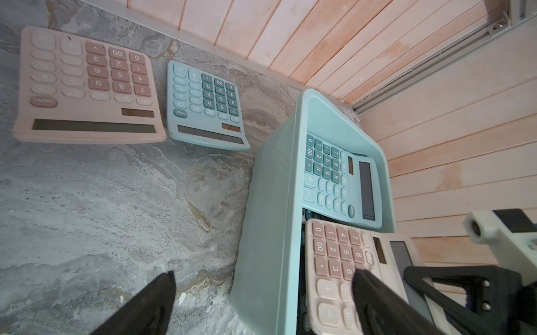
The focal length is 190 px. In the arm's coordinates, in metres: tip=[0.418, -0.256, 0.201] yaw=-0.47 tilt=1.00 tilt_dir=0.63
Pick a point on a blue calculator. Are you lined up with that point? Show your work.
Blue calculator: pixel (204, 113)
Spot straight below the gripper: (178, 262)
Error right in the image ≈ -0.002 m
Error up in the image ≈ 0.192 m
Image right, in the arm's axes = (cos(yaw), sin(yaw)) = (cos(-0.47), sin(-0.47)) = (0.892, -0.453)
Image up, in the arm's axes = (-sin(yaw), cos(yaw)) = (0.453, 0.892)
Move = error right * image right + error up * image up = -0.002 * (0.892, -0.453) + 0.192 * (0.453, 0.892) = (0.085, 0.172) m
Goal = tip + move = (0.418, -0.256) + (0.085, 0.172) = (0.503, -0.084) m
Distance to move = sqrt(0.085^2 + 0.172^2) = 0.192 m
Lined up (within 0.02 m)? 0.192 >= 0.02, so no
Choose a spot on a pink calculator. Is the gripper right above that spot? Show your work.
Pink calculator: pixel (88, 93)
Spot straight below the gripper: (178, 262)
Error right in the image ≈ -0.127 m
Error up in the image ≈ 0.164 m
Image right, in the arm's axes = (cos(yaw), sin(yaw)) = (cos(-0.47), sin(-0.47)) = (0.892, -0.453)
Image up, in the arm's axes = (-sin(yaw), cos(yaw)) = (0.453, 0.892)
Move = error right * image right + error up * image up = -0.127 * (0.892, -0.453) + 0.164 * (0.453, 0.892) = (-0.039, 0.204) m
Goal = tip + move = (0.418, -0.256) + (-0.039, 0.204) = (0.379, -0.052) m
Distance to move = sqrt((-0.039)^2 + 0.204^2) = 0.208 m
Lined up (within 0.02 m)? 0.208 >= 0.02, so no
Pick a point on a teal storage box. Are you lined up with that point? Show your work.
Teal storage box: pixel (263, 297)
Spot straight below the gripper: (178, 262)
Error right in the image ≈ 0.060 m
Error up in the image ≈ -0.027 m
Image right, in the arm's axes = (cos(yaw), sin(yaw)) = (cos(-0.47), sin(-0.47)) = (0.892, -0.453)
Image up, in the arm's axes = (-sin(yaw), cos(yaw)) = (0.453, 0.892)
Move = error right * image right + error up * image up = 0.060 * (0.892, -0.453) + (-0.027) * (0.453, 0.892) = (0.041, -0.051) m
Goal = tip + move = (0.418, -0.256) + (0.041, -0.051) = (0.459, -0.307) m
Distance to move = sqrt(0.041^2 + (-0.051)^2) = 0.065 m
Lined up (within 0.02 m)? 0.065 >= 0.02, so no
